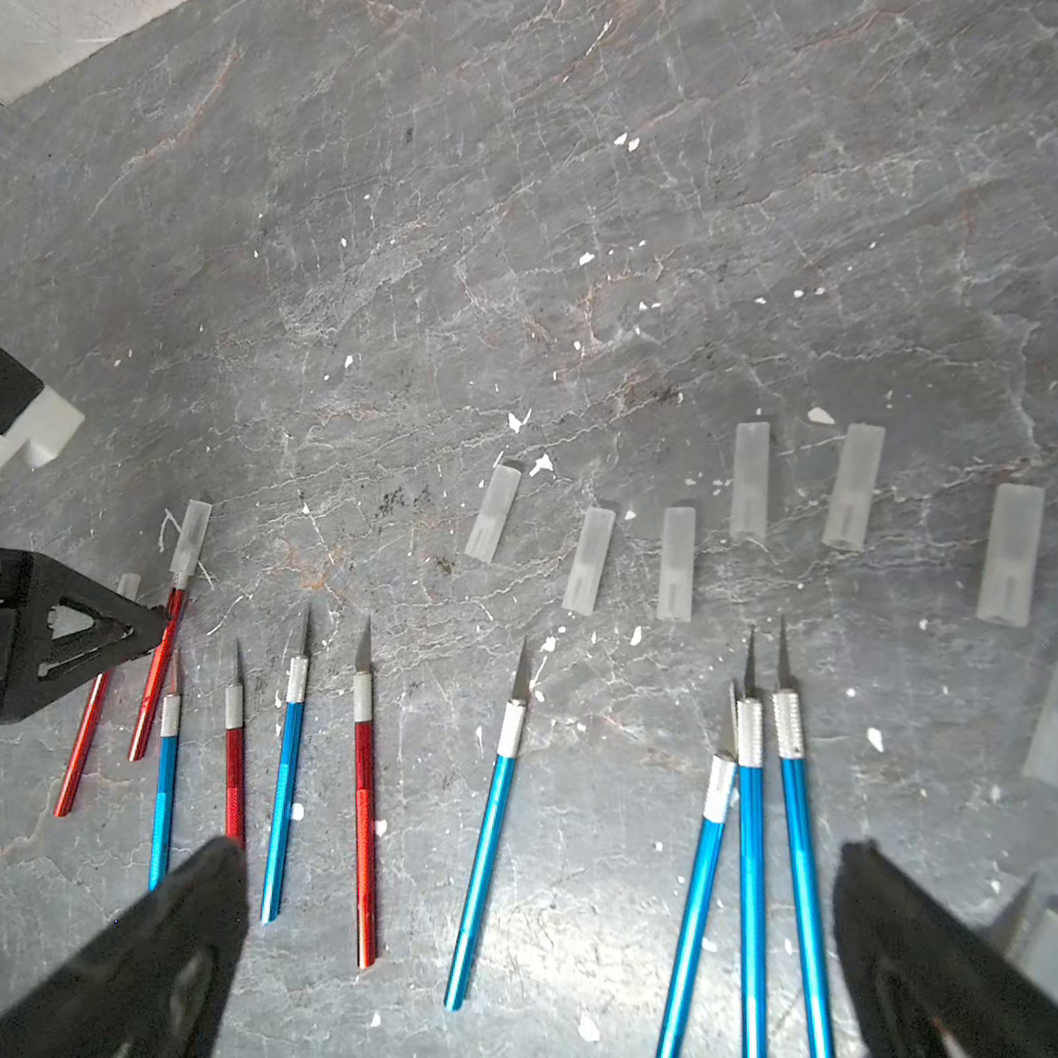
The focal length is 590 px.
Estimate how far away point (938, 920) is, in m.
0.074
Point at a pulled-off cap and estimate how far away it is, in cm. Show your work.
Position in the image: (675, 564)
Edge pixels: (673, 621), (680, 506)
Size in pixels = √((680 − 673)² + (621 − 506)²) = 115 px
Real size ≈ 4.1 cm
Distance from the camera = focal length × real size ÷ size in pixels = 590 × 4.1 ÷ 115 = 21.0 cm
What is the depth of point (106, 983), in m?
0.066
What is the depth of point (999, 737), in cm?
18.2
